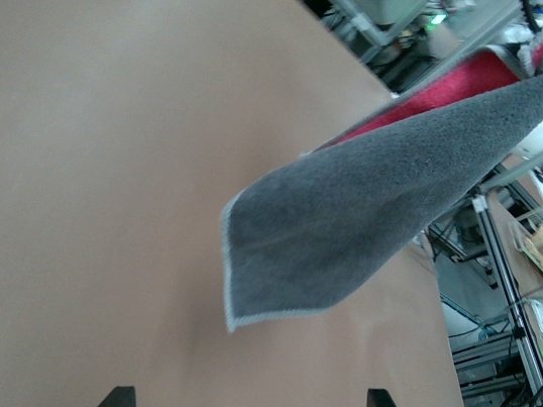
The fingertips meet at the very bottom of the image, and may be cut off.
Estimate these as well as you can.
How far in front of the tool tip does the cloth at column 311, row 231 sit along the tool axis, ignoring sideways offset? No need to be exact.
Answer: Approximately 0.15 m.
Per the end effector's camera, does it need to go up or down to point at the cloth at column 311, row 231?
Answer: Up.
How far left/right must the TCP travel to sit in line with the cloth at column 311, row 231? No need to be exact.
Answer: Just about 0.04 m right.
